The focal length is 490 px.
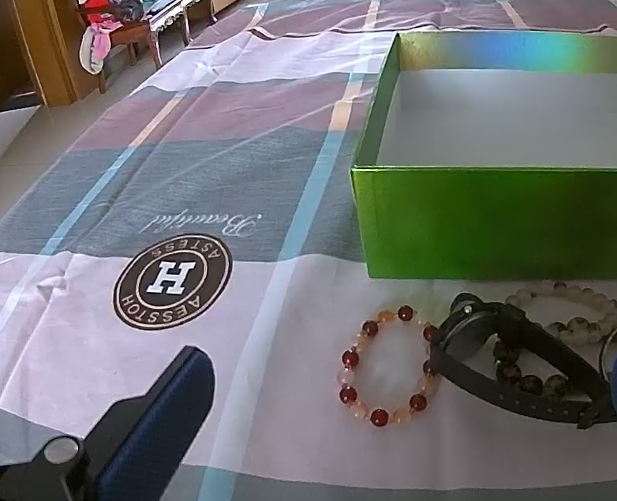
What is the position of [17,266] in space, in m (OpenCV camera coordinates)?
(-0.238, 0.017, 0.342)

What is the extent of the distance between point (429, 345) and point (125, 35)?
305.0 centimetres

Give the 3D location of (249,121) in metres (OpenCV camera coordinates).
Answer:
(-0.057, -0.118, 0.440)

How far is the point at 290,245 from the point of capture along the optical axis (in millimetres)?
300

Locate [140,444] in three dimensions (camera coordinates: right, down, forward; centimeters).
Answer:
(-3.2, 3.5, 8.1)

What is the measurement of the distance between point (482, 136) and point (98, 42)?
299.3 centimetres

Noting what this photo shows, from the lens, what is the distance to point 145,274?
12.10 inches

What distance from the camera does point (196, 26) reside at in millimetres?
3469

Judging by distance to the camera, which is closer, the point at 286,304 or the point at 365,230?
the point at 365,230

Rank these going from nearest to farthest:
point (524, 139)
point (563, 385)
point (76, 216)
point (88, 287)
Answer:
point (563, 385) → point (88, 287) → point (524, 139) → point (76, 216)

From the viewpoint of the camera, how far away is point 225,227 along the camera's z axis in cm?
32.8

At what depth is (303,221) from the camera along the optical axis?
316 mm

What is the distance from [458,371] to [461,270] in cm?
6.5

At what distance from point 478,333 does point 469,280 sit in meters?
0.05

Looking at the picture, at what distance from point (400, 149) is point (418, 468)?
0.752 feet

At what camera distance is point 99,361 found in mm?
259

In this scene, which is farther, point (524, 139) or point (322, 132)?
point (322, 132)

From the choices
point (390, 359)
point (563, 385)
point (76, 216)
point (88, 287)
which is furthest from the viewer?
point (76, 216)

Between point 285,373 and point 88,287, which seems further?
point 88,287

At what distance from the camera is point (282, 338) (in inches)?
9.79

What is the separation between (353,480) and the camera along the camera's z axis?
18.6cm

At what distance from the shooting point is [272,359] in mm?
240

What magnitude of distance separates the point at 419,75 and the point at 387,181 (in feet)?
0.66
